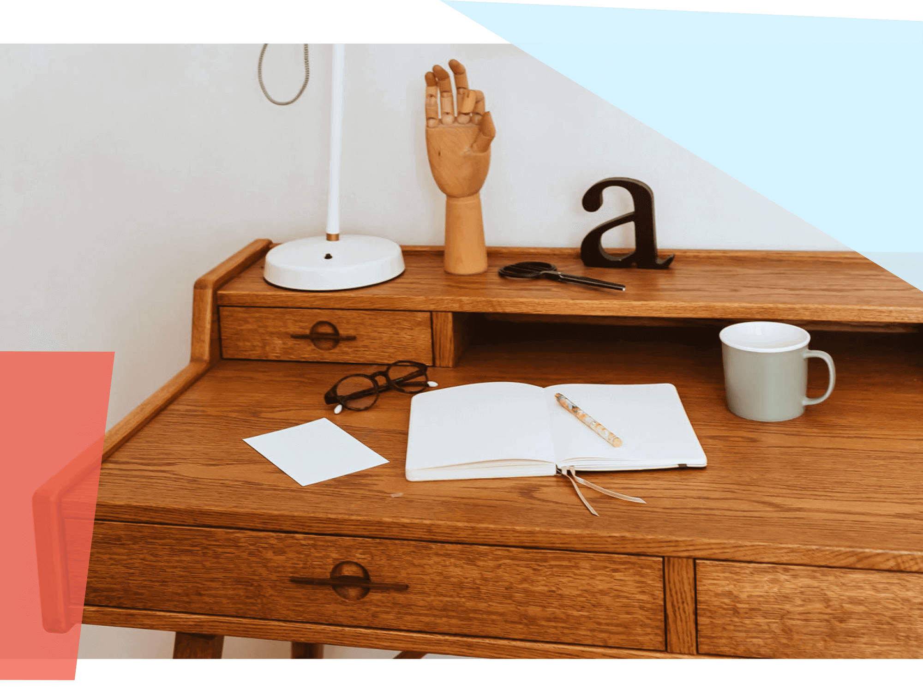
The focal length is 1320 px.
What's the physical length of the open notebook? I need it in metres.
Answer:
0.27 m
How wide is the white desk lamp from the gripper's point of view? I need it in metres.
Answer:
0.14 m
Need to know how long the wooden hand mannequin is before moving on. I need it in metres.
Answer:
0.24 m
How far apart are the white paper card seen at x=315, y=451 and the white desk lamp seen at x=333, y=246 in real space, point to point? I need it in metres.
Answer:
0.34 m
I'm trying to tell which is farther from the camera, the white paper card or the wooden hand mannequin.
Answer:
the wooden hand mannequin
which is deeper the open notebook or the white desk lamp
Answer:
the white desk lamp
